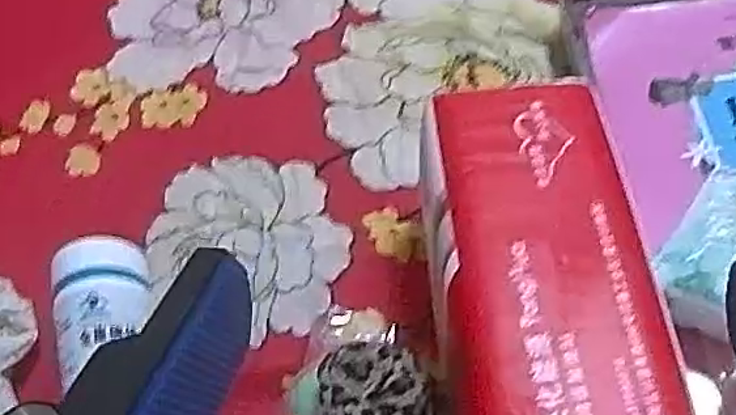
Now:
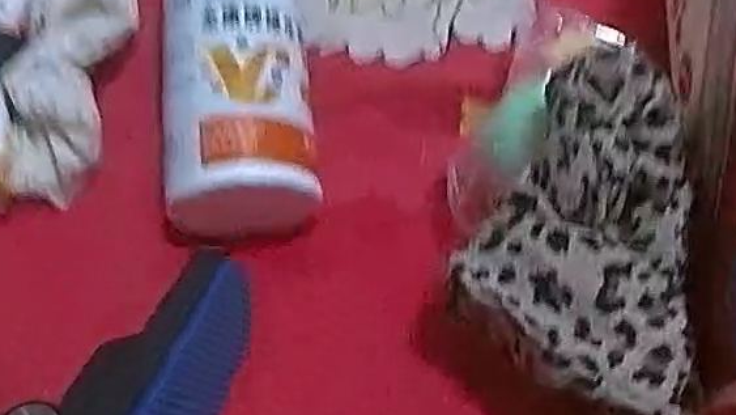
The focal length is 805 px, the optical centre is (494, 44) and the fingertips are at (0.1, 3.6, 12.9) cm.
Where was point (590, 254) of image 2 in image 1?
out of view
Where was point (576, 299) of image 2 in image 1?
out of view
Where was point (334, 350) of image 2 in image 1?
out of view
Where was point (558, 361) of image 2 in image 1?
out of view
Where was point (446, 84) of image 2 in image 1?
[265, 369]
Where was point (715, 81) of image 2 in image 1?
[448, 350]
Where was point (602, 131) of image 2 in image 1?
[350, 405]
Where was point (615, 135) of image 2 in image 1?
[361, 406]
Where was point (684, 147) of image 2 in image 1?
[429, 402]
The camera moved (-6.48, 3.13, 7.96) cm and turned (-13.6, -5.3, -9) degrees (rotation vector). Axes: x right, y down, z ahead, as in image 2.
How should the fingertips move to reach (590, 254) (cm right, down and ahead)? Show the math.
Same point in image 1: out of view, so can't triangulate
Depth ≈ 18.3 cm
Right of the camera = (x - centre x) * depth / focal length = (590 - 494) * 18.3 / 805 = 2.2 cm
Down from the camera = (y - centre y) * depth / focal length = (254 - 44) * 18.3 / 805 = 4.8 cm
Offset = (right, down, depth) - fingertips = (2.2, 4.8, 18.3) - (0.1, 3.6, 12.9) = (2.1, 1.2, 5.4) cm
Is that point where the fingertips would close? no
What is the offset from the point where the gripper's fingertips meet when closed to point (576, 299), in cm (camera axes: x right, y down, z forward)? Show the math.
Same point in image 1: out of view, so can't triangulate
Depth ≈ 17.9 cm
Right of the camera ≈ 1.9 cm
Down from the camera ≈ 5.9 cm
Offset = (right, down, depth) - fingertips = (1.9, 5.9, 17.9) - (0.1, 3.6, 12.9) = (1.8, 2.3, 5.0) cm
Is that point where the fingertips would close? no
